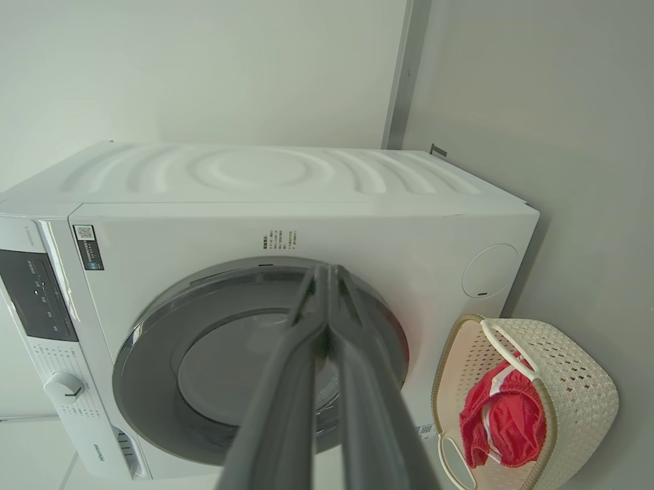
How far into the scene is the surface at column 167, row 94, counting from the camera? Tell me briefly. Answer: Maybe 0.711 m.
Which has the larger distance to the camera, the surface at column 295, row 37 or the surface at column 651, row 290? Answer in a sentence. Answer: I'd go with the surface at column 295, row 37.
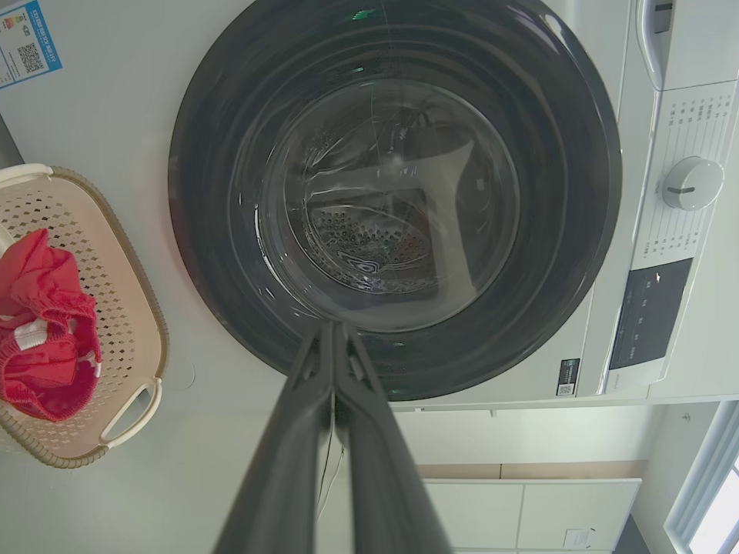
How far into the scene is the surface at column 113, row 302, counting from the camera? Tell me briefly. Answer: Maybe 0.450 m.
